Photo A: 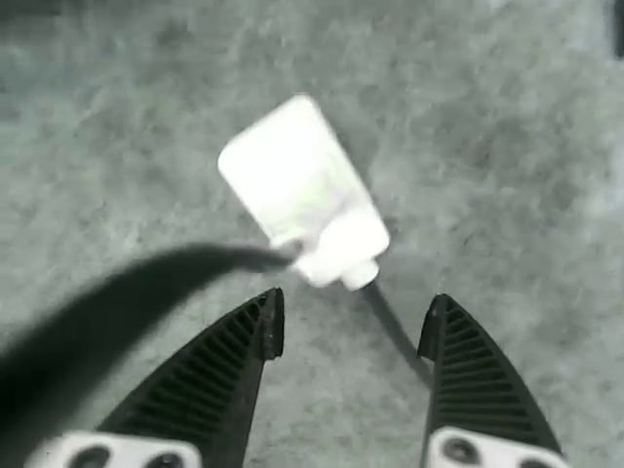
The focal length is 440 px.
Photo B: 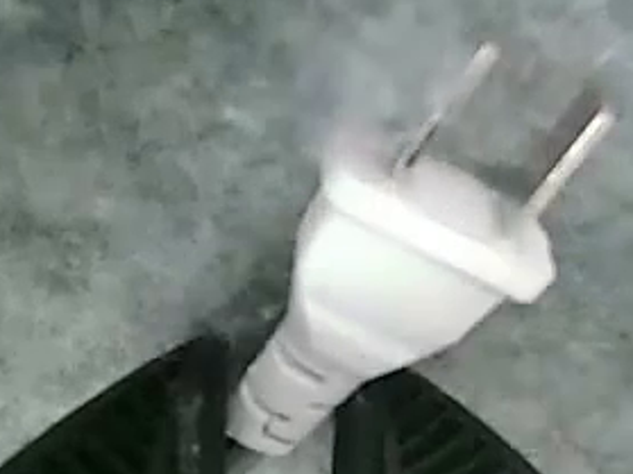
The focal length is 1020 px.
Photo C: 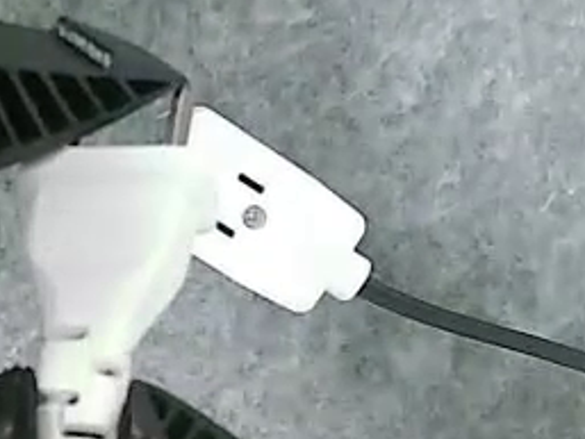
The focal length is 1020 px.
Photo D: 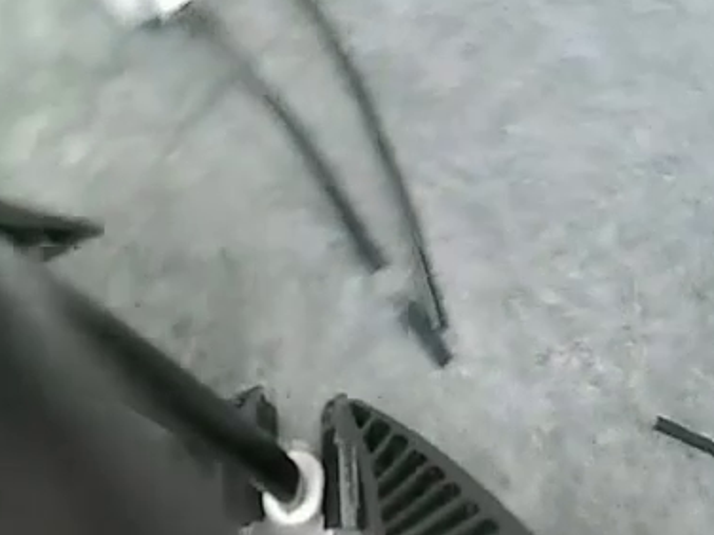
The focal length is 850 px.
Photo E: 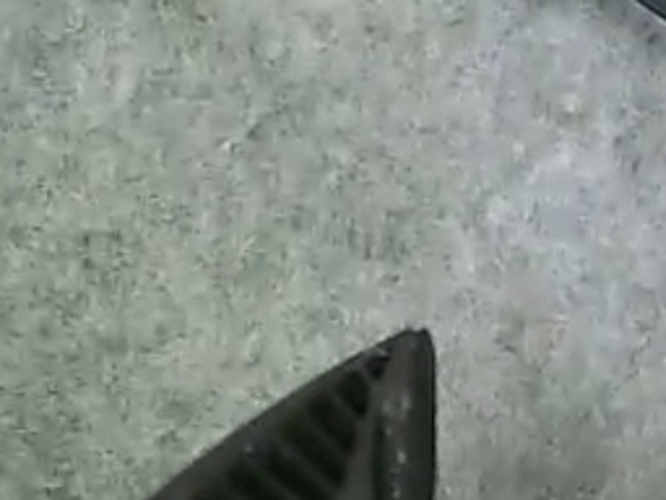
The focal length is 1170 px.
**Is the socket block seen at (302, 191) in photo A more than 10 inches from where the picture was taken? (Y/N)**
N

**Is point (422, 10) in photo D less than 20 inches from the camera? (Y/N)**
Y

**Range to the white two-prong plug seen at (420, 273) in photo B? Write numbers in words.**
Four inches

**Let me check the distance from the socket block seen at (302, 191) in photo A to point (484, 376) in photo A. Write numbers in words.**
Three inches

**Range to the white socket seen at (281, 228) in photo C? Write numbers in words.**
Nine inches

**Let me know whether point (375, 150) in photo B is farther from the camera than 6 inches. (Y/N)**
N

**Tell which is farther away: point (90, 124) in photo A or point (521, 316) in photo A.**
Point (521, 316) in photo A

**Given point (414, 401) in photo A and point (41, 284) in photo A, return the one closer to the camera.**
Point (41, 284) in photo A

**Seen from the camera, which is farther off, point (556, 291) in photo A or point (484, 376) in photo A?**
Point (556, 291) in photo A

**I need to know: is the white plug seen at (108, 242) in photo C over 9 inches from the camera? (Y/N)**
N

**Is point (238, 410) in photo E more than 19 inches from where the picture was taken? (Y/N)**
N

